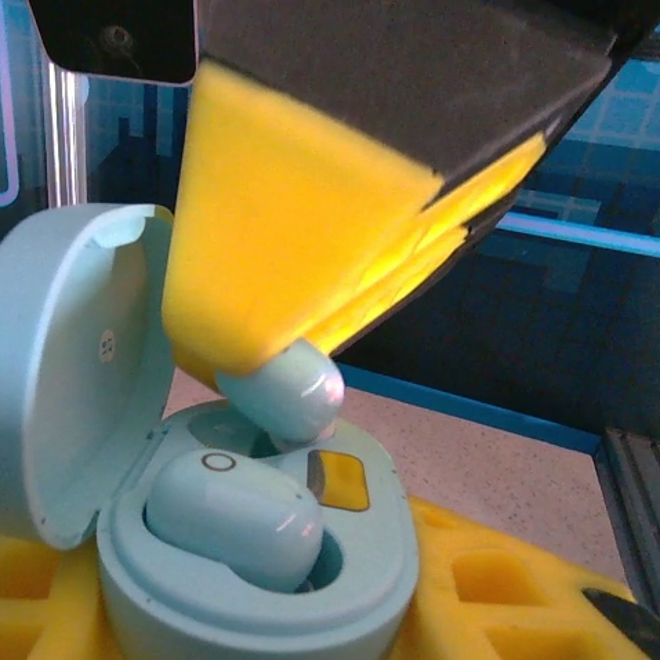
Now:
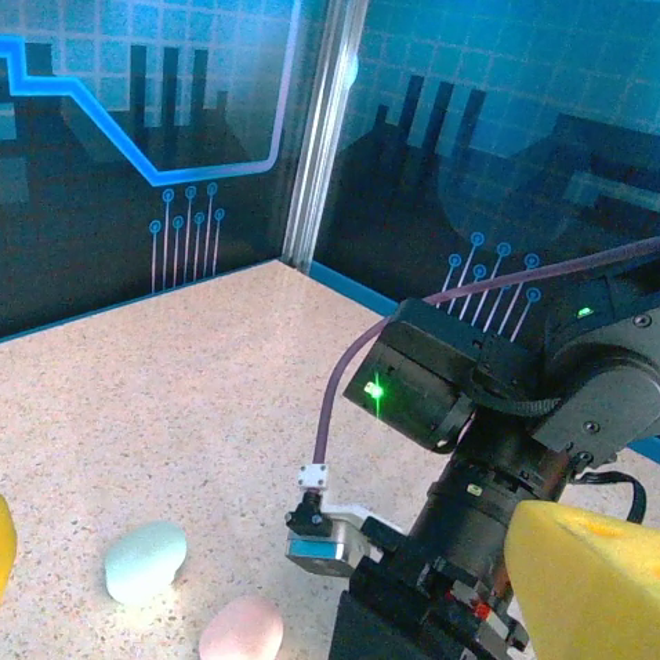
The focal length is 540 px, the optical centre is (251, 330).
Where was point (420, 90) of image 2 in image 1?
[156, 98]
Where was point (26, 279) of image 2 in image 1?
out of view
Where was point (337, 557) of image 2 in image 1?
hidden
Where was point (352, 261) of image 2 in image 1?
hidden
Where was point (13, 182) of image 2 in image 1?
out of view
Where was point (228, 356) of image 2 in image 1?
out of view
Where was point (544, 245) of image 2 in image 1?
hidden
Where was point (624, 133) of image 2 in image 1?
hidden
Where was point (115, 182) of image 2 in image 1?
out of view
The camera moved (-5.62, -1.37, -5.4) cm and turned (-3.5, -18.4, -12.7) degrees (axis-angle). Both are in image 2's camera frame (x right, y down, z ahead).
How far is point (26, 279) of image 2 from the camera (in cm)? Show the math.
Same point in image 1: out of view, so can't triangulate
Depth ≈ 60.0 cm
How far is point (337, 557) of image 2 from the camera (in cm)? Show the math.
Same point in image 1: hidden, so can't triangulate
Depth ≈ 30.3 cm
